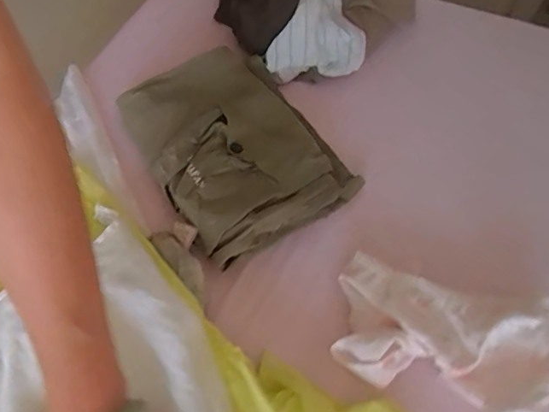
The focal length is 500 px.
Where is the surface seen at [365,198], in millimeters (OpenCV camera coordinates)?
(204, -19, 1182)

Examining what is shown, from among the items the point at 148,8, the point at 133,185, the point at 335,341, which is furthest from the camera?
the point at 148,8

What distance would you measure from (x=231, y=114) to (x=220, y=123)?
19 mm

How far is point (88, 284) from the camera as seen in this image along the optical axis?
29.6cm

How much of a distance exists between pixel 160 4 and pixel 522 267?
0.827 m

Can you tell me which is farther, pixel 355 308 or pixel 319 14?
pixel 319 14

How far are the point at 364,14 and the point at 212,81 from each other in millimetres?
230

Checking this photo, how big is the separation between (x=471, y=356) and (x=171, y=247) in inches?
12.45

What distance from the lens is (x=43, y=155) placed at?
10.91 inches

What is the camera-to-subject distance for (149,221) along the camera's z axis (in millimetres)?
580

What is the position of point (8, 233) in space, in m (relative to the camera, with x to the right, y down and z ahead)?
(-0.151, 0.016, 0.272)

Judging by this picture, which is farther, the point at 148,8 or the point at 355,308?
the point at 148,8

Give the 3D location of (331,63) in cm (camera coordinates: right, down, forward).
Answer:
(7.7, -19.5, 69.1)

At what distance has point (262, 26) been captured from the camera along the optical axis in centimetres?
65.2

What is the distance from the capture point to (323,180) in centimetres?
59.0

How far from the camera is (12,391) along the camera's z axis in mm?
444

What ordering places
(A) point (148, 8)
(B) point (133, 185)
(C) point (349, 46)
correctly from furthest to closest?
(A) point (148, 8), (C) point (349, 46), (B) point (133, 185)

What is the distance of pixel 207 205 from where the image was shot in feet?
1.819

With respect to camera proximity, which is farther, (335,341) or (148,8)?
(148,8)

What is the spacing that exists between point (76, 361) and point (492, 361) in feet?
1.356

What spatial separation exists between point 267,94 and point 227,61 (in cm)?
7.9

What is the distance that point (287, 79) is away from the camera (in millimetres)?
690

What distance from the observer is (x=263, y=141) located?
61.0 centimetres
